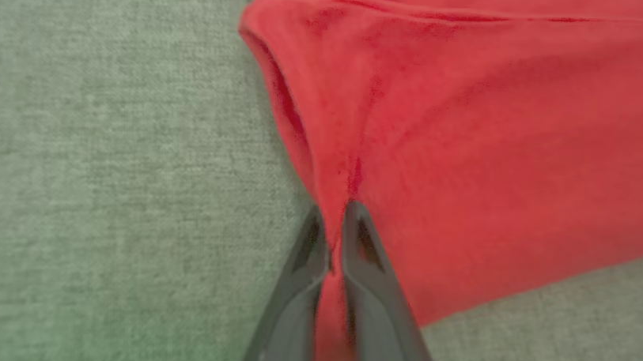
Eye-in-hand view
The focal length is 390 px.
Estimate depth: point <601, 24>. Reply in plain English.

In camera coordinates, point <601, 24> has a depth of 132 millimeters.

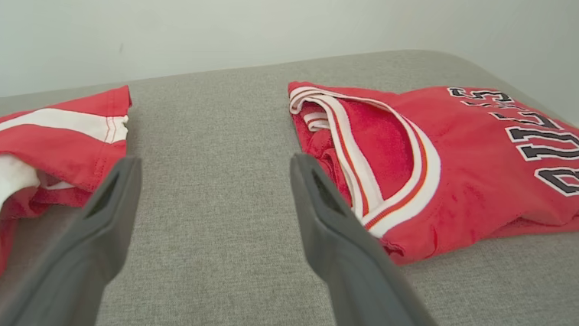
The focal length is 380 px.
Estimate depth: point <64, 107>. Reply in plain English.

In camera coordinates, point <64, 107> has a depth of 291 millimeters.

